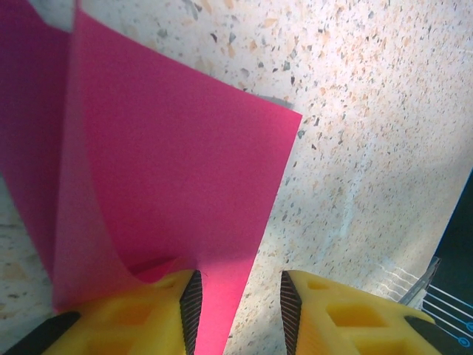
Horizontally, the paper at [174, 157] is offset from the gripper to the left.
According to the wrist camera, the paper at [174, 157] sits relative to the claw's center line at two inches up.
